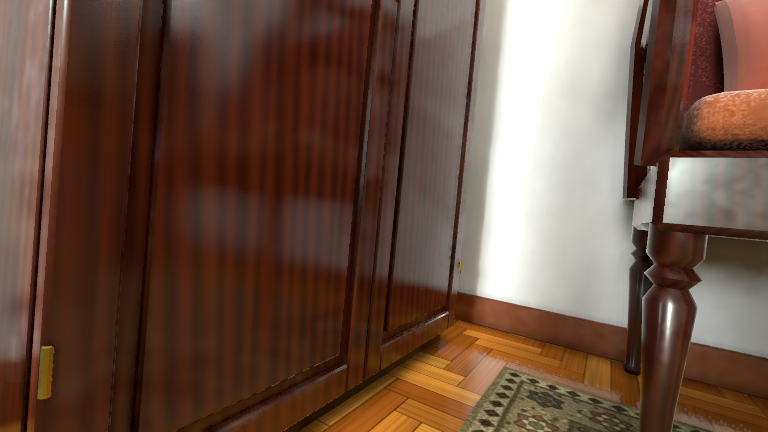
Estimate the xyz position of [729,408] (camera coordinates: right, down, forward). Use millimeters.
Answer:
(671, 374, 697)

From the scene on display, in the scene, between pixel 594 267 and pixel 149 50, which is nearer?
pixel 149 50

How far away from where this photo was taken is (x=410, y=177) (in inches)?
25.77

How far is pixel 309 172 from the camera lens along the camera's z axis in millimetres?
438

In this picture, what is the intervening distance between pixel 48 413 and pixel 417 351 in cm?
67.1

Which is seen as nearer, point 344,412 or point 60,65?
point 60,65

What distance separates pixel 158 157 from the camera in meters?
0.293

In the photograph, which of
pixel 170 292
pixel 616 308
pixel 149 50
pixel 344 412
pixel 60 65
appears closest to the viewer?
pixel 60 65

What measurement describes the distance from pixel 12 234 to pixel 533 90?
1096 mm

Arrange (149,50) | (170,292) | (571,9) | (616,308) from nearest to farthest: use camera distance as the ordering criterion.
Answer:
(149,50) < (170,292) < (616,308) < (571,9)

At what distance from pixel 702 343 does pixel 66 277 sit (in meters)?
1.126

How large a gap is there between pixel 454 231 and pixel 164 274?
0.675 metres

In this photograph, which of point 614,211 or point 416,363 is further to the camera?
point 614,211

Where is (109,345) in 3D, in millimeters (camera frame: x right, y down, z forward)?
(-208, 98, 272)

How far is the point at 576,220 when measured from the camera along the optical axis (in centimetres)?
95.5

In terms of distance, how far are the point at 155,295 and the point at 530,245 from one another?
93.7 cm

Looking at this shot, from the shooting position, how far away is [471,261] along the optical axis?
1.104 m

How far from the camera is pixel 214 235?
0.340 metres

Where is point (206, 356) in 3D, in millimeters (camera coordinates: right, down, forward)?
(-170, 135, 344)

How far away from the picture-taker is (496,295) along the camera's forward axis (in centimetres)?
106.1

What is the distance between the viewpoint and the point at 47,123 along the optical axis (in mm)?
247

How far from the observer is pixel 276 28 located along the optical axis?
377 mm

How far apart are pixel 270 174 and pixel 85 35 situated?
0.183 meters
